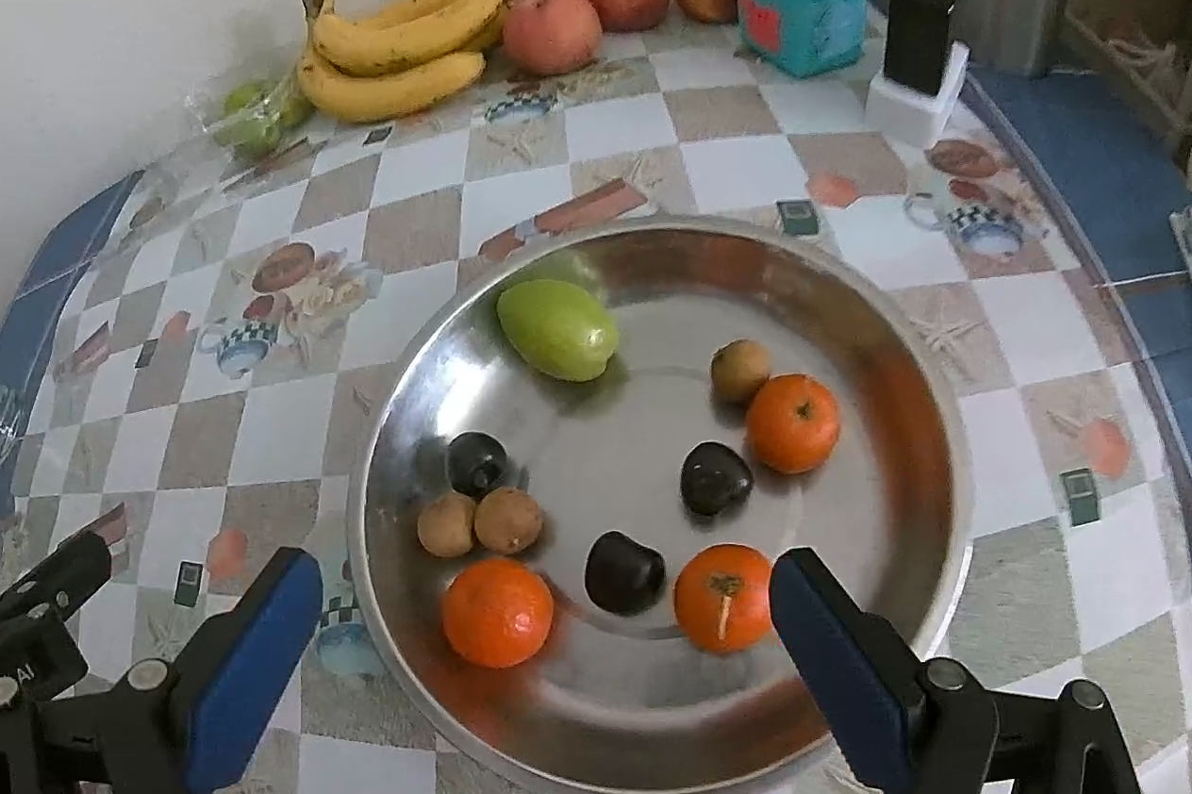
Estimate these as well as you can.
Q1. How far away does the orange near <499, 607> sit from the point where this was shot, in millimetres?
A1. 186 millimetres

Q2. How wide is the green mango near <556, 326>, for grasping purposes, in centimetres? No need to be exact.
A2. 5 centimetres

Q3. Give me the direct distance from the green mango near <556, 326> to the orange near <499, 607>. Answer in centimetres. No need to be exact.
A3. 11 centimetres

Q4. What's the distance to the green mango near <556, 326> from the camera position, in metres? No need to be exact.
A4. 0.24 metres

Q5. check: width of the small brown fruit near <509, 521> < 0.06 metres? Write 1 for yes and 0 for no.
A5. 1

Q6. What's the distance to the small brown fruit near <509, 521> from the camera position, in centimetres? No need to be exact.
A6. 21 centimetres

